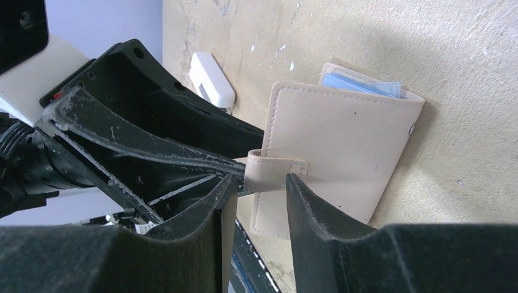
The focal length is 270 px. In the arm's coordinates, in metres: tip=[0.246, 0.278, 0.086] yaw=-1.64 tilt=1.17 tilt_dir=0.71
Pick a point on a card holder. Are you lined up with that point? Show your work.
Card holder: pixel (337, 131)
Spot straight below the gripper: (352, 162)
Gap right in the image ≈ 0.024 m, after correcting for the viewing angle (in raw pixels, the point is left of the landing spot)
Gap up in the image ≈ 0.027 m
Image right, in the arm's axes = (cos(yaw), sin(yaw)) = (cos(-1.64), sin(-1.64)) = (-0.069, -0.998)
Image up, in the arm's axes = (-sin(yaw), cos(yaw)) = (0.998, -0.069)
Move = gap right × image right + gap up × image up = 0.024 × (-0.069, -0.998) + 0.027 × (0.998, -0.069) = (0.025, -0.026) m
New position = tip + move = (0.246, 0.278) + (0.025, -0.026) = (0.271, 0.252) m
Length of the move = √(0.025² + (-0.026)²) = 0.036 m
Lined up (within 0.02 m)? 0.036 ≥ 0.02, so no
